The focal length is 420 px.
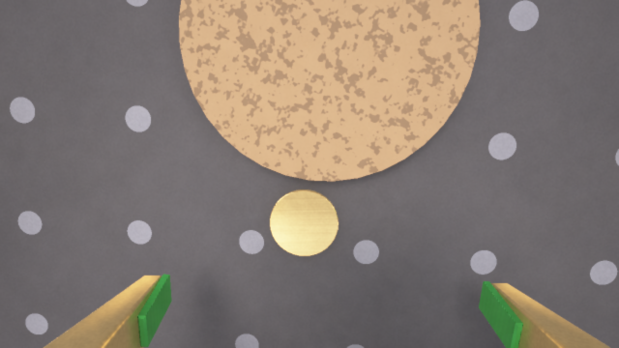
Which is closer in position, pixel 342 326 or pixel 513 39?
pixel 513 39

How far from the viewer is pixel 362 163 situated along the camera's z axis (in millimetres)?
133

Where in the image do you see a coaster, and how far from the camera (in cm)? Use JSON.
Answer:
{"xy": [328, 77], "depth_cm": 12.8}

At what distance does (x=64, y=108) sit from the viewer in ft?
0.455

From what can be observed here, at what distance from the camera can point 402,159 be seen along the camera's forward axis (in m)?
0.132

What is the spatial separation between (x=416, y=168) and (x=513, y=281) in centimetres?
5.1

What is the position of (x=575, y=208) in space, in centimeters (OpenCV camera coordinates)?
(8.6, 1.1, 13.6)

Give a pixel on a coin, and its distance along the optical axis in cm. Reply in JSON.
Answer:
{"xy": [304, 222], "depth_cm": 14.0}

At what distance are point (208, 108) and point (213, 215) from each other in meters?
0.036

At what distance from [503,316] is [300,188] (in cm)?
6.9

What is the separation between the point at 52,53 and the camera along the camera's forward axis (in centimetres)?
13.5

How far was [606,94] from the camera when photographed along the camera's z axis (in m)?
0.128

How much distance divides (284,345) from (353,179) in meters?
0.066

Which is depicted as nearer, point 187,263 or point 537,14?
point 537,14

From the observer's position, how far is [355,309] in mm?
147

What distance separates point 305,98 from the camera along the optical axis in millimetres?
130

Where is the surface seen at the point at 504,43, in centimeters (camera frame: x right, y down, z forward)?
(5.9, -4.0, 12.7)

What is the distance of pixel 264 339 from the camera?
0.497 ft
